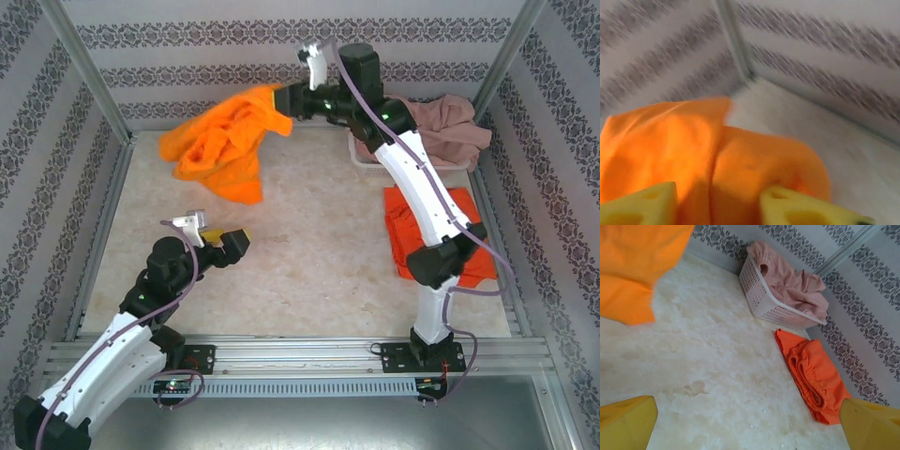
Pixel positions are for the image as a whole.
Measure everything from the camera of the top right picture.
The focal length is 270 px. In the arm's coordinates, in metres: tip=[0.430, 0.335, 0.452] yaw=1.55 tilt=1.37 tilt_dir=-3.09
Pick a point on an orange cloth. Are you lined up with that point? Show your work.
Orange cloth: at (699, 159)
Going straight down, the gripper lands at: (714, 195)
Error right in the image: about -0.001 m
Error up in the image: about 0.007 m
Image right, in the arm's axes = (cos(yaw), sin(yaw)) = (cos(1.55), sin(1.55)) = (0.021, 1.000)
Image up, in the arm's axes = (-sin(yaw), cos(yaw)) = (-1.000, 0.021)
Move = error right * image right + error up * image up = -0.001 * (0.021, 1.000) + 0.007 * (-1.000, 0.021) = (-0.007, -0.001) m
New position = tip + move = (0.430, 0.335) + (-0.007, -0.001) = (0.423, 0.334) m
Length of the move = sqrt((-0.007)^2 + (-0.001)^2) = 0.007 m
Lined up (within 0.02 m)? 0.007 < 0.02, so yes
